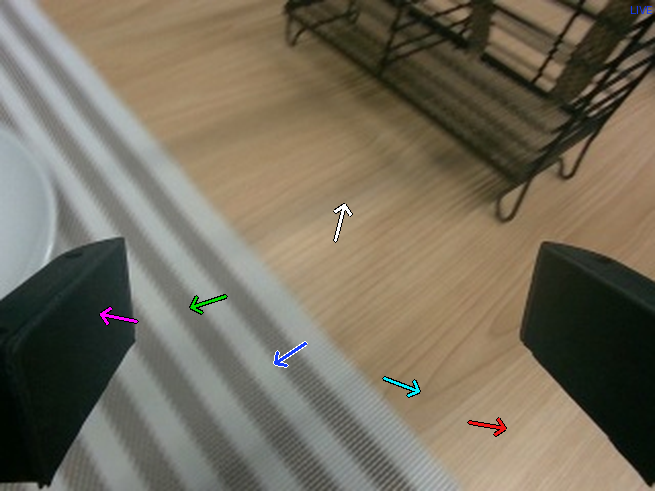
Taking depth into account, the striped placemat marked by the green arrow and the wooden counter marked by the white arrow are 10.2 cm apart.
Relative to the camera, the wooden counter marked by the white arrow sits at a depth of 25.1 cm.
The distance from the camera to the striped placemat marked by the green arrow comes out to 20.1 cm.
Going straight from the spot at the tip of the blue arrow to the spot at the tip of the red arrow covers 10.1 cm.
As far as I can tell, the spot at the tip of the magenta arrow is 7.8 cm from the camera.
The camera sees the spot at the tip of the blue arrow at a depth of 19.3 cm.
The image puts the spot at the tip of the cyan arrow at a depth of 19.8 cm.
